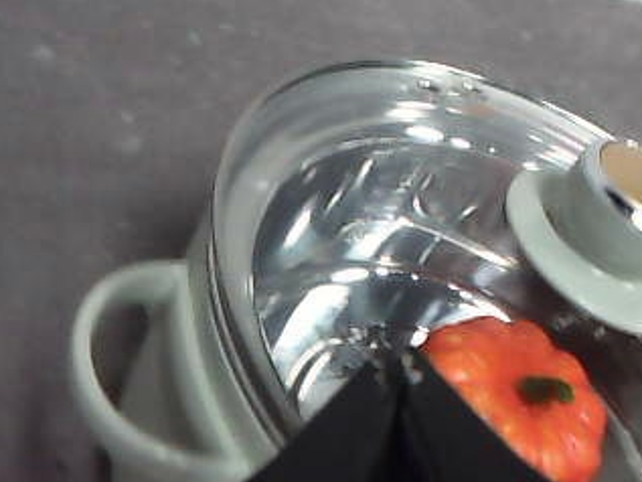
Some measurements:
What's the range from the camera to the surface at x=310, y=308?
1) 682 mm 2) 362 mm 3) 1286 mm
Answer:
2)
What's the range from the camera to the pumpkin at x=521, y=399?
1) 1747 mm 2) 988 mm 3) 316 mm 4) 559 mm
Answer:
3)
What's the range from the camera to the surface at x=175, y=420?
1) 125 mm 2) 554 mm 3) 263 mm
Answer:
3)
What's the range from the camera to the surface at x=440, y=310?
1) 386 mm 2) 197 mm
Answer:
1)
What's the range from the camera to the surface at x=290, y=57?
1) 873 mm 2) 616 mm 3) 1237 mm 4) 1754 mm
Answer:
2)
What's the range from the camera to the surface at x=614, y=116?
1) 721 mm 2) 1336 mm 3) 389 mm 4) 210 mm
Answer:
1)
